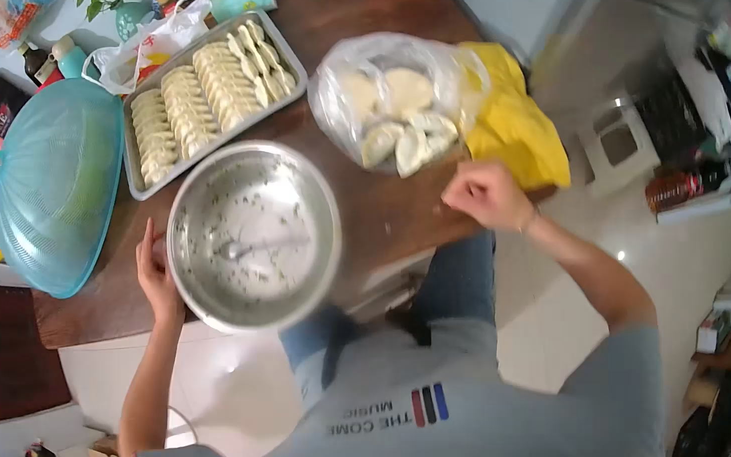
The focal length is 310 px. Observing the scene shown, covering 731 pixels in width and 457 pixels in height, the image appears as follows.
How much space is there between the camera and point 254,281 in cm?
40.5

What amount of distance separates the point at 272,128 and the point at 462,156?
0.283m

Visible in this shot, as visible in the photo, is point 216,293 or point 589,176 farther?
point 589,176

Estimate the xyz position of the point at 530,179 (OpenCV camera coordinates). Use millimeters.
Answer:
(238, -66, 389)

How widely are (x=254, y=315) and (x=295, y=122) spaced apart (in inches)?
11.12

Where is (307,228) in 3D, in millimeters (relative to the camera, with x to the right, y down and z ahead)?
(-78, 0, 411)

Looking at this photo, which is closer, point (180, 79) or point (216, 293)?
point (216, 293)

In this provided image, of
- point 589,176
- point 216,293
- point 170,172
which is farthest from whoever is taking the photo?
point 589,176

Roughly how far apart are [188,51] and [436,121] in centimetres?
47.9

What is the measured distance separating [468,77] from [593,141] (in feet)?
3.559

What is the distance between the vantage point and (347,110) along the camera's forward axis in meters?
0.340

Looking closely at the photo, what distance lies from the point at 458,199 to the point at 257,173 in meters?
0.266

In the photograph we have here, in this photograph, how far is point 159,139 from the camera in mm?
431

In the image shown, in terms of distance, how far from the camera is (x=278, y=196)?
419mm

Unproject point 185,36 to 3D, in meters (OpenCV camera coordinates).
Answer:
(-0.326, -0.351, 0.409)

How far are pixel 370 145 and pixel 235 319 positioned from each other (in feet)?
0.928

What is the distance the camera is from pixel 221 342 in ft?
3.648

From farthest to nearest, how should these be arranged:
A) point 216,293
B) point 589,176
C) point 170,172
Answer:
point 589,176, point 170,172, point 216,293

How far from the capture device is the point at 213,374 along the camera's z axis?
1.116m

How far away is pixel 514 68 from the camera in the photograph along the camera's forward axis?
407mm

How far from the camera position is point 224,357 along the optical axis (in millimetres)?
1125

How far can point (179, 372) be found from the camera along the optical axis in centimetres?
106.2
